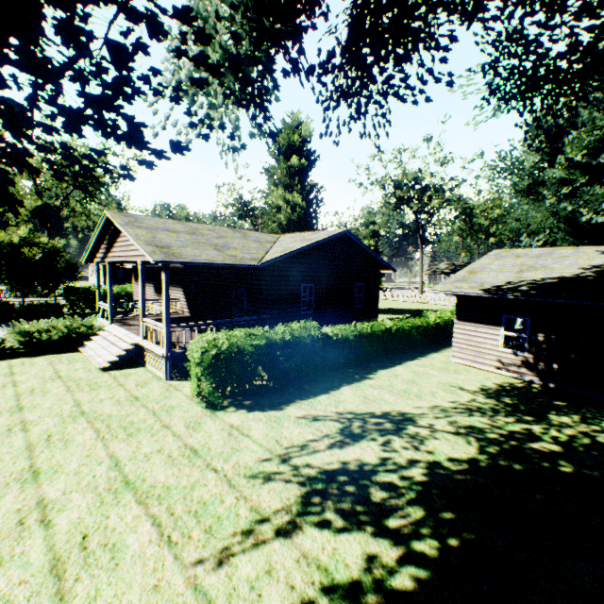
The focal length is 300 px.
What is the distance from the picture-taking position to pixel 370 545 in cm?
477

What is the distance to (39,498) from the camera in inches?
217

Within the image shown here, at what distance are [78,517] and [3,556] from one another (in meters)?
0.92

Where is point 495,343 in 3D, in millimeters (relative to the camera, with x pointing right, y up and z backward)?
(8619, -1866, -13422)

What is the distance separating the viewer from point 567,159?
840 inches

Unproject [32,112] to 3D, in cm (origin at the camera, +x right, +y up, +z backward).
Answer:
(-205, 144, -230)

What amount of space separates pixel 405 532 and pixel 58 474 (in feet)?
22.3

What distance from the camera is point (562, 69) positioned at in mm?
9898

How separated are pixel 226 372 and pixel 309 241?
30.1 feet

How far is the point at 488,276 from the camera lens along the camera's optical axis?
46.7 ft

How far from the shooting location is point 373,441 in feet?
25.4

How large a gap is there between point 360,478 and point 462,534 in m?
1.96

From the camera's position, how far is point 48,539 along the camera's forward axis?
4715 mm

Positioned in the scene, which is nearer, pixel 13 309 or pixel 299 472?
pixel 299 472

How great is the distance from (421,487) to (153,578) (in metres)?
4.87

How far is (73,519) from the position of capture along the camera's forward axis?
510 centimetres

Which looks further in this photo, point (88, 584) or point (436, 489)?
point (436, 489)

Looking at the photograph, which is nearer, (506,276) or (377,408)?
(377,408)

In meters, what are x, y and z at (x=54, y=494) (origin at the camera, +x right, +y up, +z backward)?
(-4.63, -3.59, -5.65)

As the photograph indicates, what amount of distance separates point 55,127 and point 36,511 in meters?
6.32

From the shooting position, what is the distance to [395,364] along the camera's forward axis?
14.3 meters

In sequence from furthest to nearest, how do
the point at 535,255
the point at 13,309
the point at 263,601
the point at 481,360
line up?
the point at 13,309, the point at 535,255, the point at 481,360, the point at 263,601

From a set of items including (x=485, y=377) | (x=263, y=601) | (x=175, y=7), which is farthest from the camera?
(x=485, y=377)
